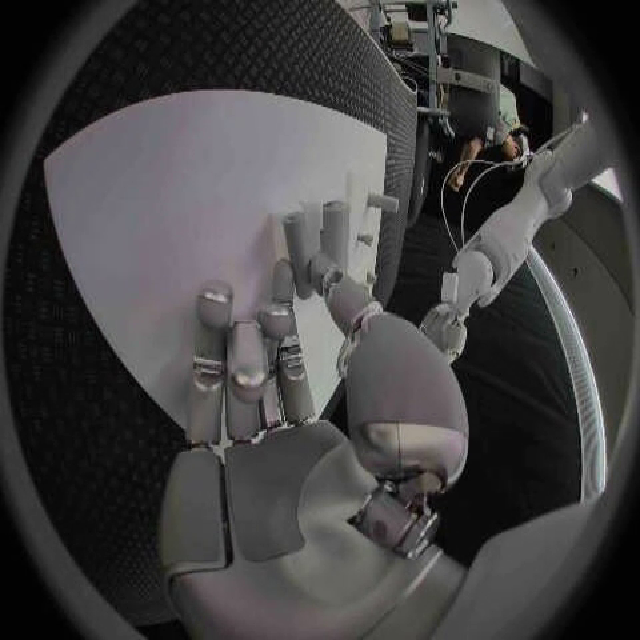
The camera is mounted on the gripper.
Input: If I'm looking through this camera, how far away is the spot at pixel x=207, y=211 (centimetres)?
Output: around 7.6 cm
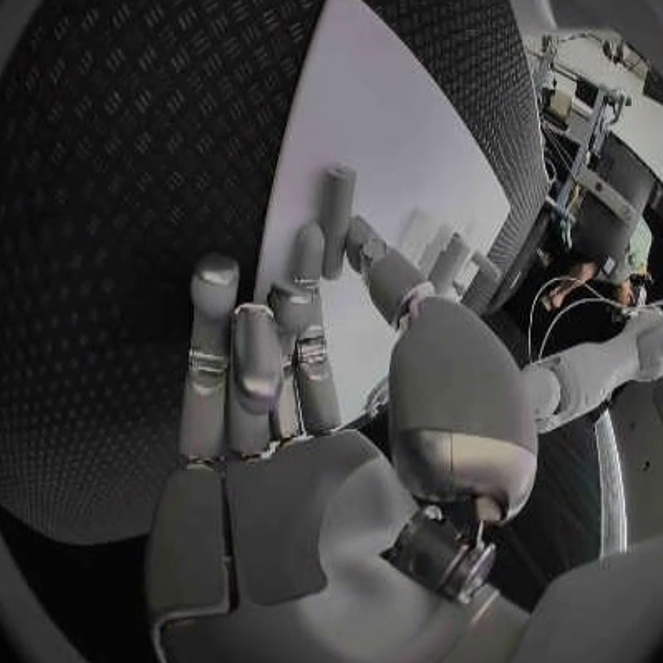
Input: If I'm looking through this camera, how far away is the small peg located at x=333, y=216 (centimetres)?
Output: around 10.5 cm
